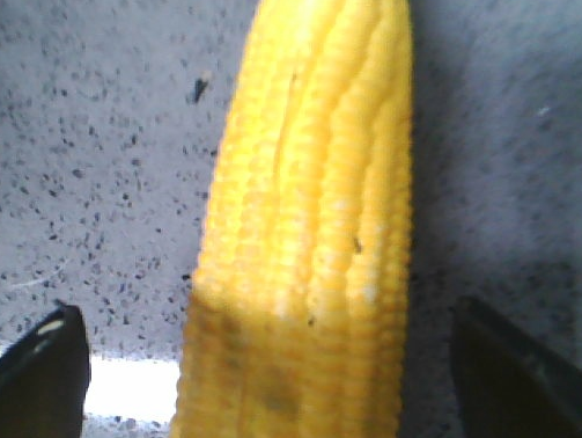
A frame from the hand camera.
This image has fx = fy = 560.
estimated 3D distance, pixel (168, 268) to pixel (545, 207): 11 centimetres
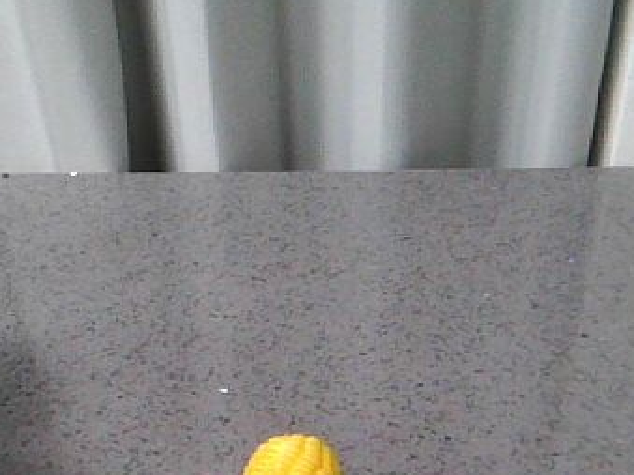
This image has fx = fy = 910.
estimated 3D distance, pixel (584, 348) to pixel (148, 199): 31 centimetres
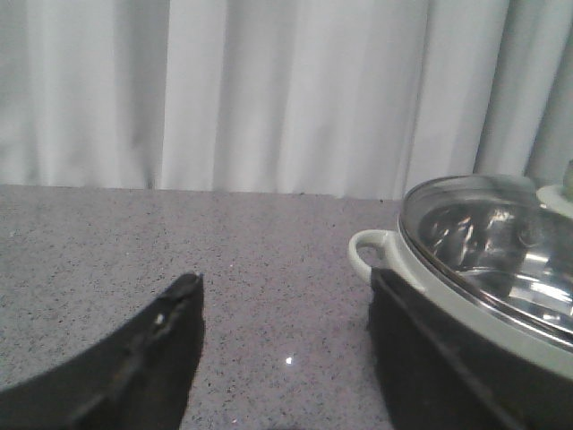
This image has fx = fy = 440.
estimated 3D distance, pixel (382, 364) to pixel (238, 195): 57 centimetres
